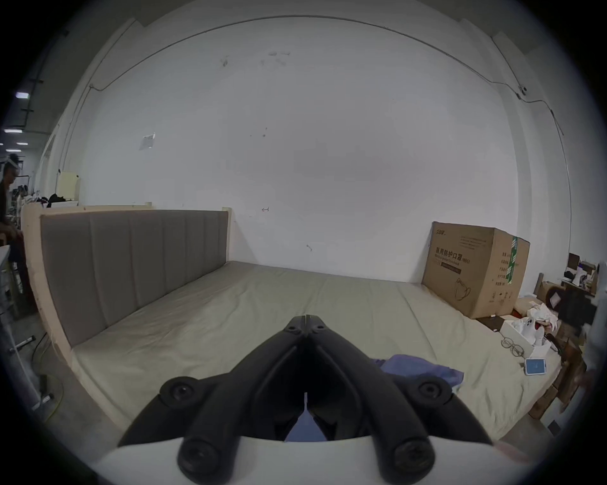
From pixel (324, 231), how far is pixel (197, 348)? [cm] 101.0 cm
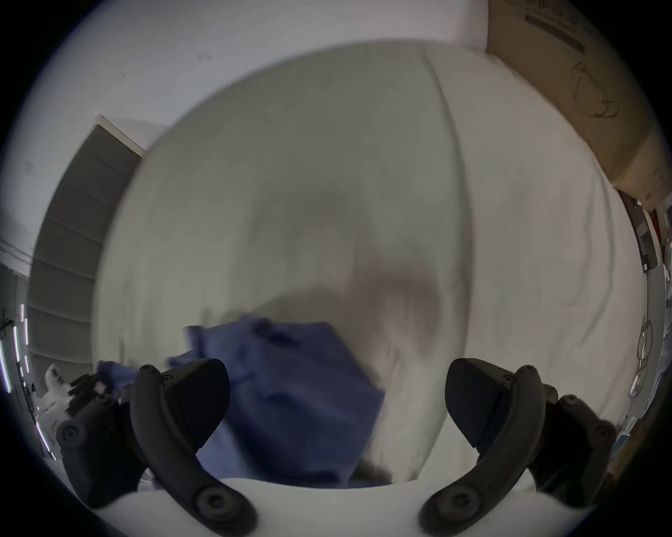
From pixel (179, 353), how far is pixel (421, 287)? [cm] 23.0 cm
